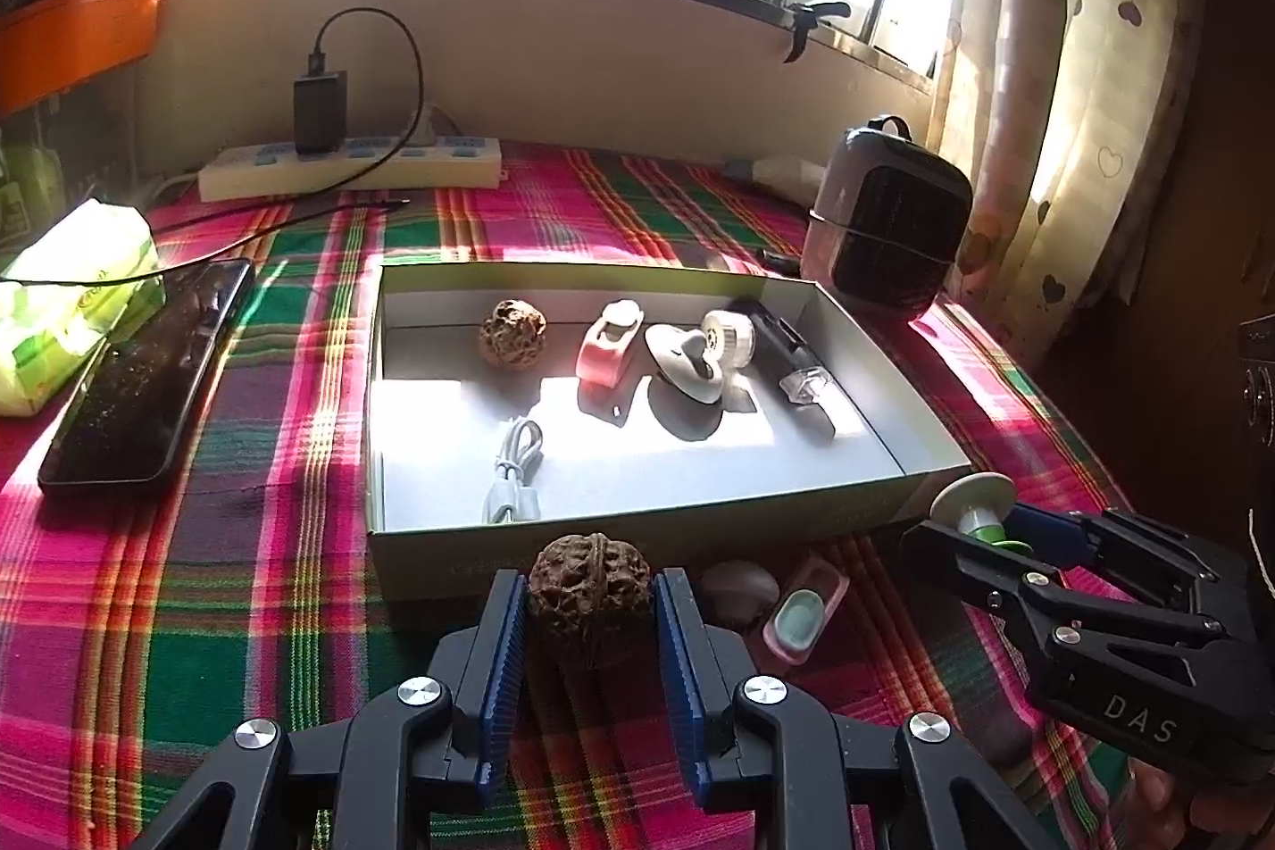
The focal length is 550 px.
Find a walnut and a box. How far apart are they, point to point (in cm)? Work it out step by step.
Walnut: at (591, 610), depth: about 10.8 cm
Box: at (686, 480), depth: about 21.4 cm
Difference across the image: about 4.2 cm
Depth difference = 21.4 - 10.8 = 10.6 cm
Distance = sqrt(difference across the image^2 + depth difference^2) = sqrt(4.2^2 + 10.6^2) = 11.4 cm
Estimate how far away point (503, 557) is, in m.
0.150
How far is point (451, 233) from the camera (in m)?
0.328
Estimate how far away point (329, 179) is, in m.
0.356
